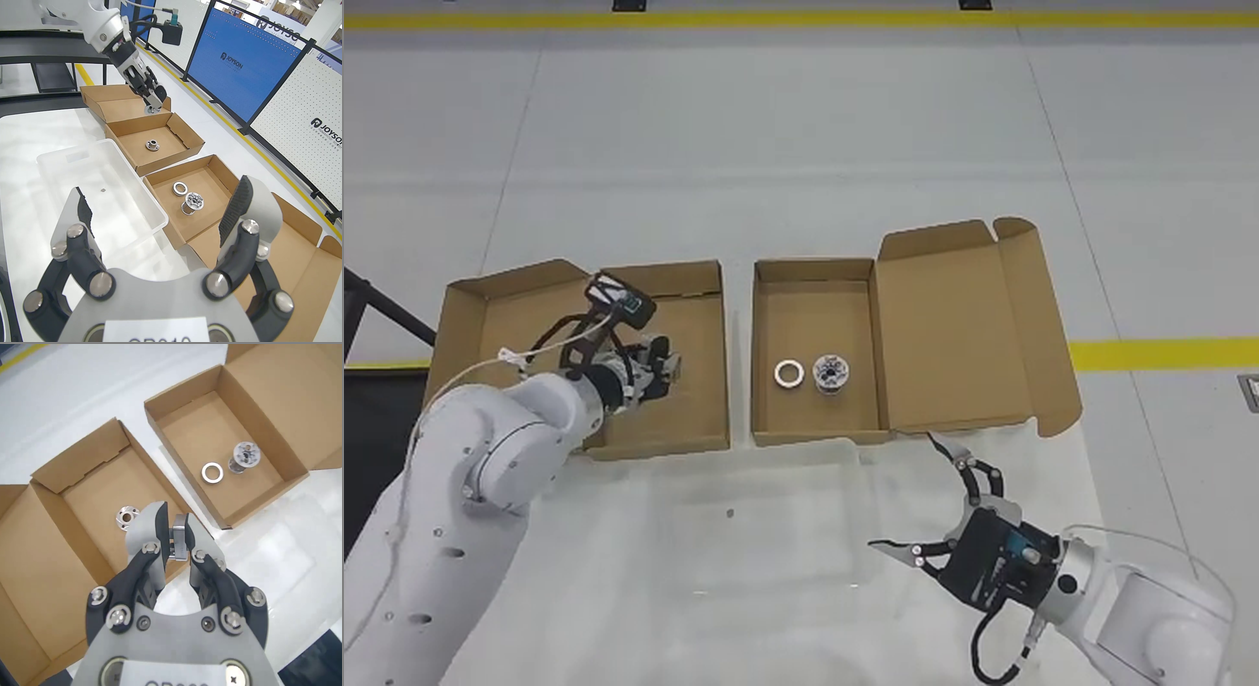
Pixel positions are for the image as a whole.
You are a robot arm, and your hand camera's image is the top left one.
Relative to the camera, is the point at column 100, row 7 nearer than the point at column 256, row 6? Return a boolean.
Answer:
True
Would you say the point at column 66, row 137 is behind the point at column 109, row 70, depth-wise, from the camera's view? Return a boolean.
Answer:
False
Answer this for the image: the point at column 185, row 179 closer to the camera than the point at column 297, row 145? Return a boolean.
Answer:
True
How far back from the lens is the point at column 261, row 109? Answer in a sentence.
Answer:
Its depth is about 1.67 m.
Straight-line distance, the point at column 109, row 70 to the point at column 256, row 6? Tell me briefly.
Answer:
Close to 1.89 m.
How far is the point at column 261, row 109 located from the point at column 185, row 179? Answer in a sentence.
Answer:
I'd say 1.63 m.
